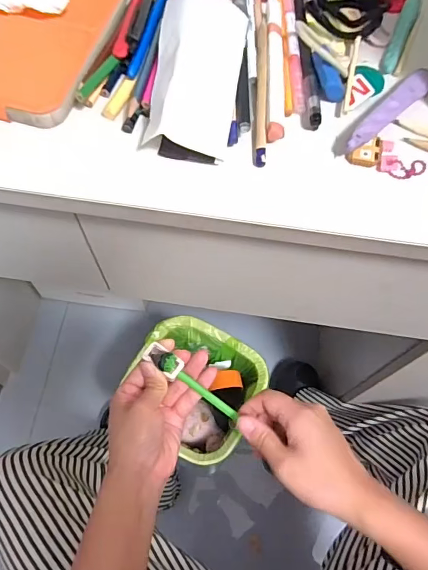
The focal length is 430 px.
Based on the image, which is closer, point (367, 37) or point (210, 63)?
point (210, 63)

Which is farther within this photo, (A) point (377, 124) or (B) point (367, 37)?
(B) point (367, 37)

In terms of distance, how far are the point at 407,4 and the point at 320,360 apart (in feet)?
2.580

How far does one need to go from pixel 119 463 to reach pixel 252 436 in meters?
0.111

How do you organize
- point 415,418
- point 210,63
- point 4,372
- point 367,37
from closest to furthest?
point 210,63
point 367,37
point 415,418
point 4,372

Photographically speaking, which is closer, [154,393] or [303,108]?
[303,108]

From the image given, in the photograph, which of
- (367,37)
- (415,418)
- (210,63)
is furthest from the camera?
(415,418)

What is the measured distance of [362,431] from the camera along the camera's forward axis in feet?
2.305

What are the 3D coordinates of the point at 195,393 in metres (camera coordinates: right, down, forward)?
(-0.017, 0.100, 0.381)

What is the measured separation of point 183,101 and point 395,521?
33.5cm

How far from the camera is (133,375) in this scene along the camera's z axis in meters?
0.385

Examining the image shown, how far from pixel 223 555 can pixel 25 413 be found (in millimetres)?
1010

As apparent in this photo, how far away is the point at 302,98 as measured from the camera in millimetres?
335

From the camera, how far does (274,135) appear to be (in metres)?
0.314

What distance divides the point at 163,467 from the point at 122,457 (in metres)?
0.038

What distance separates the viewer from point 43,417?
980mm

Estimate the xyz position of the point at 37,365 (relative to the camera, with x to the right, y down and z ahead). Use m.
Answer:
(-0.420, 0.197, 1.003)

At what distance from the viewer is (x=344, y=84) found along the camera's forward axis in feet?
1.111

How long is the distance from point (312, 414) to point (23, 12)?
15.10 inches

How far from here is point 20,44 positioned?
34.4 cm

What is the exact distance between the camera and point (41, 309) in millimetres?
1019

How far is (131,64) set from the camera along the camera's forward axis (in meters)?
0.332

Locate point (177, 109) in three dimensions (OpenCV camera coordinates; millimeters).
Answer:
(-24, -113, 295)
